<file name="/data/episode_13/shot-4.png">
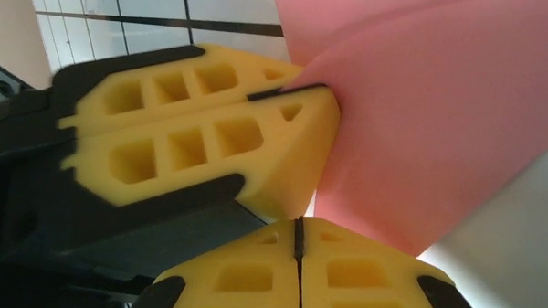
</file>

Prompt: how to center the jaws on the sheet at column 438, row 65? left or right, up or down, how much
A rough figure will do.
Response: right: 30 mm, up: 45 mm

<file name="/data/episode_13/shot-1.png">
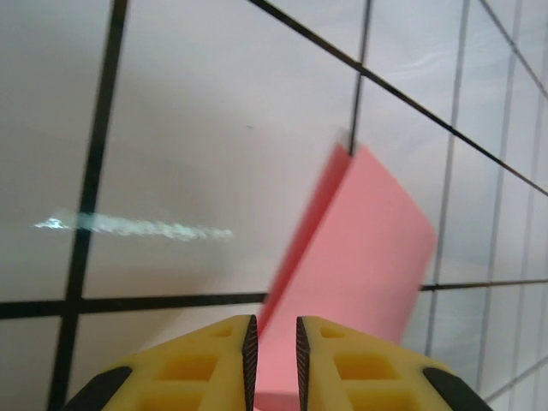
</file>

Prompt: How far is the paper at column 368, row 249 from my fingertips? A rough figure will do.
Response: 82 mm

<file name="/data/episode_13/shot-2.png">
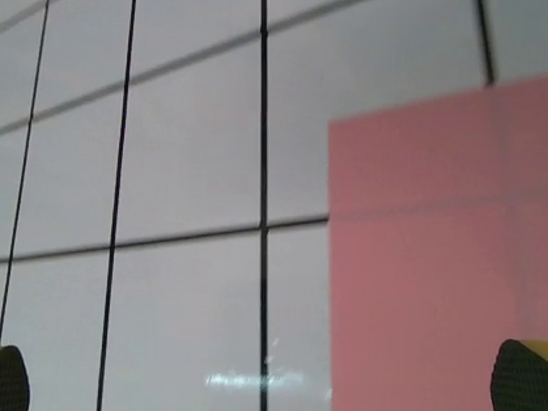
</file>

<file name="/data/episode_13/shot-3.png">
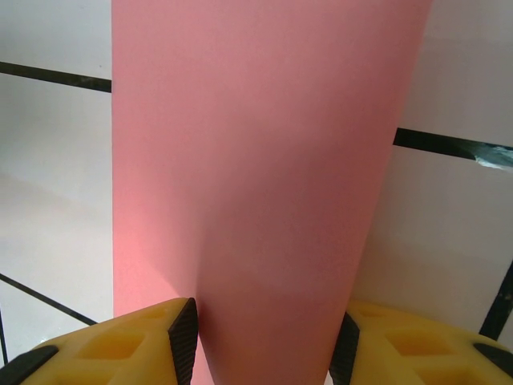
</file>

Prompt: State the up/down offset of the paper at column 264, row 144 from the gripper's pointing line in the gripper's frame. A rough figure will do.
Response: up: 50 mm

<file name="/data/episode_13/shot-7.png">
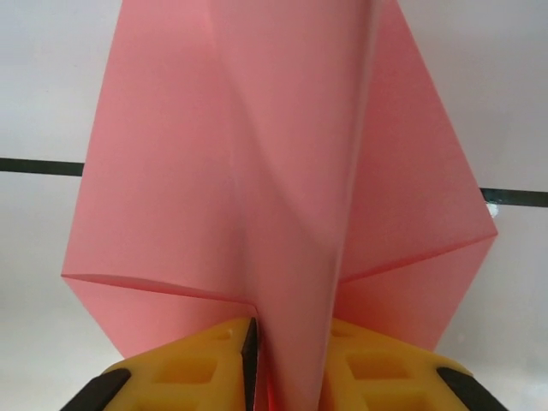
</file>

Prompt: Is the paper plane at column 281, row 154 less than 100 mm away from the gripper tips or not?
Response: yes

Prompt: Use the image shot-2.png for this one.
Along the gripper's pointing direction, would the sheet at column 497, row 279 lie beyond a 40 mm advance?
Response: yes

